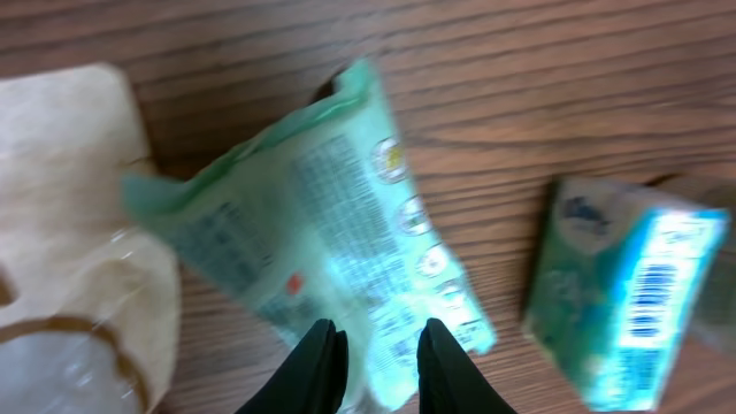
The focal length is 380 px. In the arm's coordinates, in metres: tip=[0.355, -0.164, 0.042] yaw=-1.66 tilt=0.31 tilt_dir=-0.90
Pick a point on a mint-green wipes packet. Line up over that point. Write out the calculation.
Mint-green wipes packet: at (297, 224)
Spot straight below the gripper: (351, 303)
Error right in the image: about -0.015 m
Error up in the image: about 0.026 m
Image right, in the arm's axes = (cos(yaw), sin(yaw)) = (cos(-1.66), sin(-1.66)) = (-0.089, -0.996)
Image up, in the arm's axes = (-sin(yaw), cos(yaw)) = (0.996, -0.089)
Move = error right * image right + error up * image up = -0.015 * (-0.089, -0.996) + 0.026 * (0.996, -0.089) = (0.027, 0.013) m
Goal = tip + move = (0.355, -0.164) + (0.027, 0.013) = (0.382, -0.151) m
Distance to move = sqrt(0.027^2 + 0.013^2) = 0.030 m
Already lined up (within 0.02 m)? 0.030 >= 0.02, so no
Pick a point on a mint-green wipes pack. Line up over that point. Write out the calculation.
Mint-green wipes pack: at (633, 239)
Spot straight below the gripper: (351, 303)
Error right in the image: about 0.086 m
Error up in the image: about 0.019 m
Image right, in the arm's axes = (cos(yaw), sin(yaw)) = (cos(-1.66), sin(-1.66)) = (-0.089, -0.996)
Image up, in the arm's axes = (-sin(yaw), cos(yaw)) = (0.996, -0.089)
Move = error right * image right + error up * image up = 0.086 * (-0.089, -0.996) + 0.019 * (0.996, -0.089) = (0.011, -0.087) m
Goal = tip + move = (0.355, -0.164) + (0.011, -0.087) = (0.366, -0.251) m
Distance to move = sqrt(0.011^2 + (-0.087)^2) = 0.088 m
Already lined up (within 0.02 m)? 0.088 >= 0.02, so no
